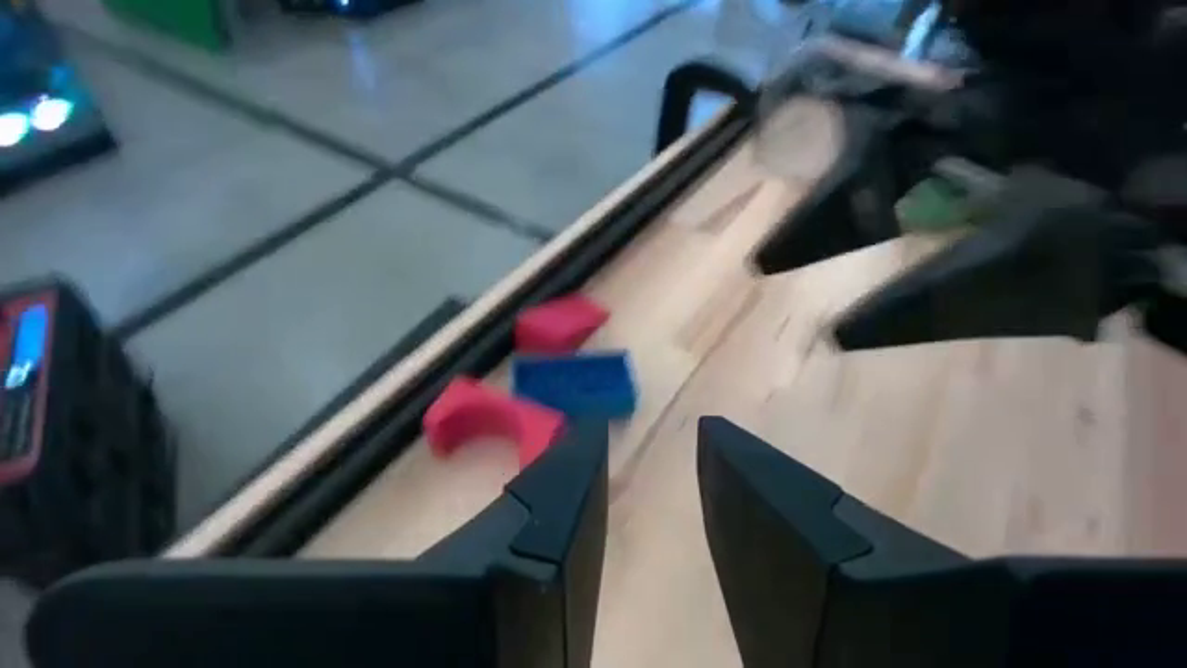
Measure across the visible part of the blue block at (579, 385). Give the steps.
Actual size ~ 6.3 cm
Endpoints: (514, 385), (635, 385)
Size in the image = 635 - 514 = 121 px
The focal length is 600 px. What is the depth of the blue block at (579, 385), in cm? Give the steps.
Distance = focal length * actual size / size in the image = 600 * 6.3 / 121 = 31.2 cm
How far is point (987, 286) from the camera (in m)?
0.183
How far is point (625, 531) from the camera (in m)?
0.279
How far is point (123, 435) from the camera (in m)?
1.046
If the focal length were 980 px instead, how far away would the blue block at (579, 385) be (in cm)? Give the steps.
Distance = focal length * actual size / size in the image = 980 * 6.3 / 121 = 51.0 cm
